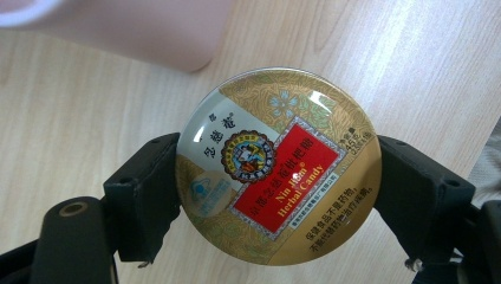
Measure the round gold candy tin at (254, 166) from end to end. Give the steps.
Actual span: about 6.8 cm
Edges: (176, 166), (381, 166)
Span in the image = 381 - 176 = 205 px
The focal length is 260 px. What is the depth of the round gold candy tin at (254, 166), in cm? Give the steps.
Depth = focal length * actual span / span in the image = 260 * 6.8 / 205 = 8.6 cm
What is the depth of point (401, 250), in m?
0.185
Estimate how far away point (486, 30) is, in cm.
15.9
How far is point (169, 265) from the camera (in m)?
0.210
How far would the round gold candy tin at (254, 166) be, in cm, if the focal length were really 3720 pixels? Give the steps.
Depth = focal length * actual span / span in the image = 3720 * 6.8 / 205 = 123.4 cm
